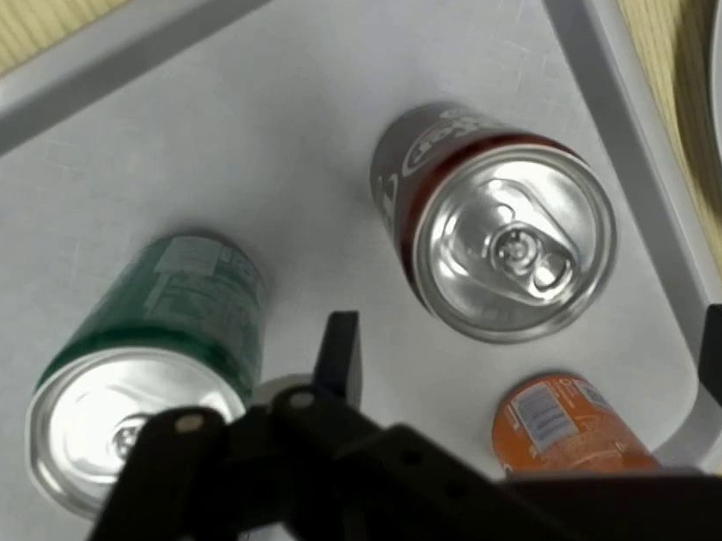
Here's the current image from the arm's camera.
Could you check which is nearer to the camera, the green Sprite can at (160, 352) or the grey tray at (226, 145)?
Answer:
The green Sprite can.
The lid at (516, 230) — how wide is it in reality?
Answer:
5.1 centimeters.
